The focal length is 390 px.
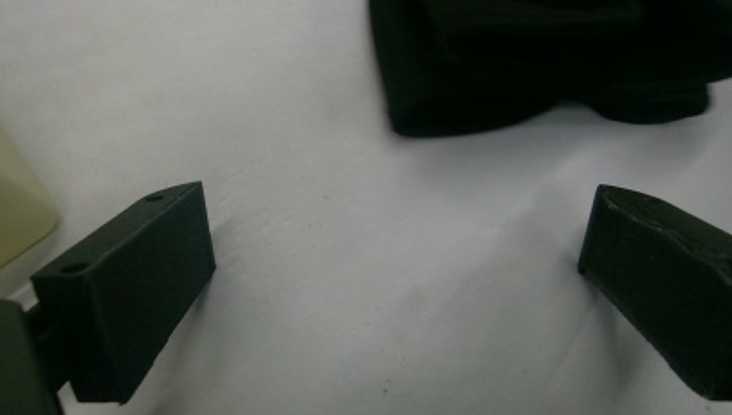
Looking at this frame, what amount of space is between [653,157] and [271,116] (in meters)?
0.11

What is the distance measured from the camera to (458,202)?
0.10 metres

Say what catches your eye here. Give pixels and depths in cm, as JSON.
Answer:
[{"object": "black glove", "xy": [547, 55], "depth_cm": 10.4}]

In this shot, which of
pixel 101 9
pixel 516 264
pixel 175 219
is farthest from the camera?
pixel 101 9

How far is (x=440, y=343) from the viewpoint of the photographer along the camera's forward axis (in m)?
0.09

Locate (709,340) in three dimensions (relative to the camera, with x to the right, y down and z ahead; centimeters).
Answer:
(5.2, 2.0, 5.8)

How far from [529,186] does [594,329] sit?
39mm

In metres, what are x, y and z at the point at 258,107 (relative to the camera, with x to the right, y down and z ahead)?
(-0.032, -0.030, 0.117)

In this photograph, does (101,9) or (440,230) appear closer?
(440,230)

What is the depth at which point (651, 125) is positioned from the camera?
11.7 centimetres

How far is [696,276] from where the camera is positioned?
59 mm

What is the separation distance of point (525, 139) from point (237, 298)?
91 millimetres

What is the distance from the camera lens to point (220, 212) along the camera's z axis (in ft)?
0.34

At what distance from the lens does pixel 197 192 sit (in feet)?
0.27

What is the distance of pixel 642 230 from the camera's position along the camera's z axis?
6.9 centimetres

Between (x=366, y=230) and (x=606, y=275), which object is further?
(x=366, y=230)

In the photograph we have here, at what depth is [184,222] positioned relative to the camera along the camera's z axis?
7.8 cm
